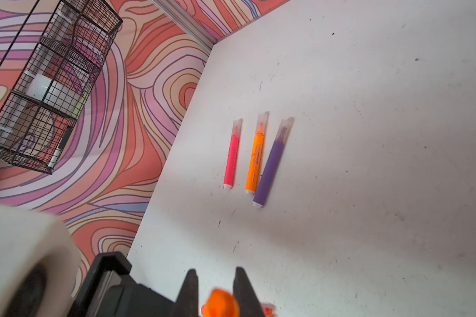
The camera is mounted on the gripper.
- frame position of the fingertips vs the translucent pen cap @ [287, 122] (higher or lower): Lower.
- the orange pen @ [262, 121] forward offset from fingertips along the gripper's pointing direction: 31.5cm.
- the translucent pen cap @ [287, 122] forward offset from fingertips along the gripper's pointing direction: 27.0cm.
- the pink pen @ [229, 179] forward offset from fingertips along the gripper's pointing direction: 27.5cm.
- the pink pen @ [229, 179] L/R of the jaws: Right.
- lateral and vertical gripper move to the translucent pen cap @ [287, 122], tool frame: 12.0cm right, then 3.2cm down.
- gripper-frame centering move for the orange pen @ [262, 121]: 9.3cm right, then 4.6cm down.
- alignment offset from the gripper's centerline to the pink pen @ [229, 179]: 3.3cm right, then 13.5cm down.
